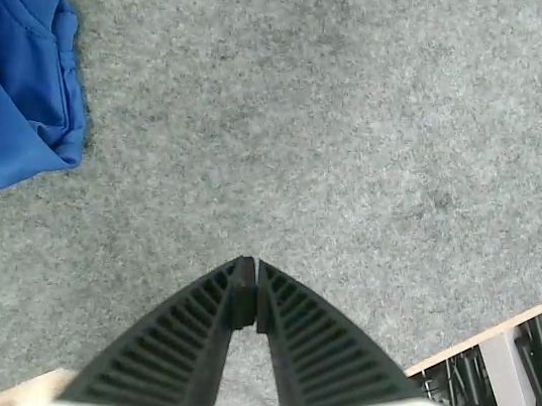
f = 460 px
Question: Identify the one closer to the camera: the point at (x=417, y=169) or the point at (x=32, y=130).
Answer: It looks like the point at (x=32, y=130) is nearer.

Question: hey which is further back, the point at (x=191, y=320) or the point at (x=276, y=0)
Answer: Farther: the point at (x=276, y=0)

Question: how far away is the point at (x=412, y=163) from the camera in this shot
Use mm.
Answer: Maybe 306 mm.

Question: Can you tell how far the point at (x=277, y=105) is from the camera? Use mm.
Answer: The depth is 282 mm.

Question: Find the distance between the point at (x=240, y=126) and the camera. Use mm.
Answer: The point at (x=240, y=126) sits about 278 mm away.

Question: Between the point at (x=32, y=130) and the point at (x=240, y=126), what's the distance? Use mm.
Answer: It's about 113 mm.

